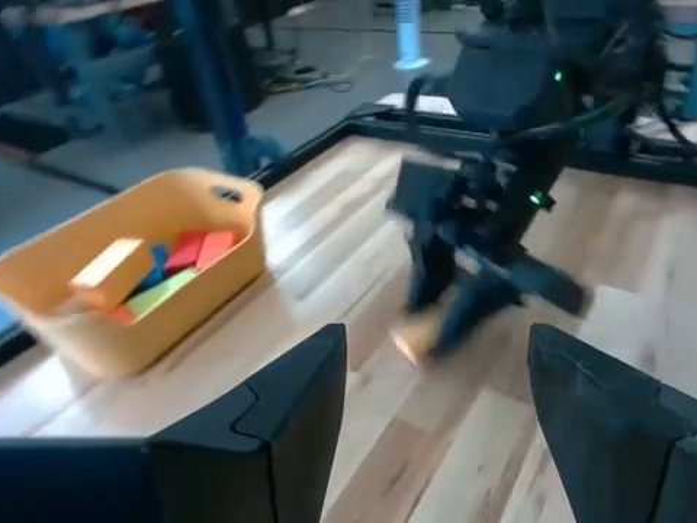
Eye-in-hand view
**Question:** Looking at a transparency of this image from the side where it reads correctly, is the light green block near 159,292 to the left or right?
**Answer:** Left

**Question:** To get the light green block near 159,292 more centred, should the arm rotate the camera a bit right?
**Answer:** No

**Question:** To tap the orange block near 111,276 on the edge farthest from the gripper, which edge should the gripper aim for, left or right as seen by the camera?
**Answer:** Left

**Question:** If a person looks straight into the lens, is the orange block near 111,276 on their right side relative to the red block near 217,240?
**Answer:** Yes

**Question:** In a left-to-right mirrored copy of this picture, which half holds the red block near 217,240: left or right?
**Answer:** Right

